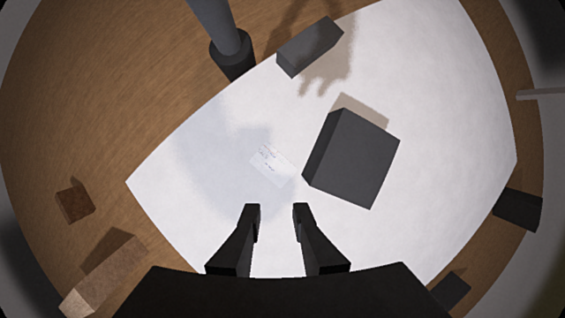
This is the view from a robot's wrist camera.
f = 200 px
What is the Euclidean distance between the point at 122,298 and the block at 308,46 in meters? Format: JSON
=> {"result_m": 2.520}
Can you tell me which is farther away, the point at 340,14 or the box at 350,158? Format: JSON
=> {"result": "point at 340,14"}
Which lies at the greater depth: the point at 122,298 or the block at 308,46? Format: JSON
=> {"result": "point at 122,298"}
